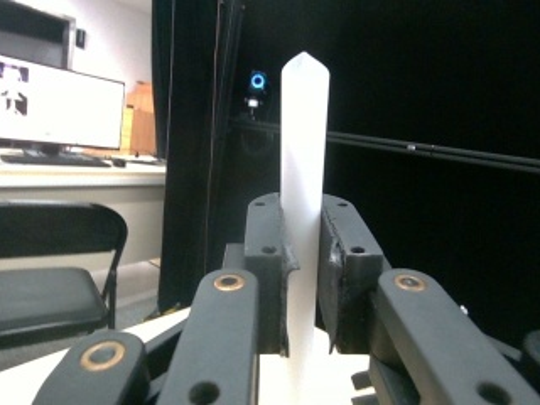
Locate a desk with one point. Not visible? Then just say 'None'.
(x=32, y=172)

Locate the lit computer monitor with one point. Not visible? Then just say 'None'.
(x=54, y=105)

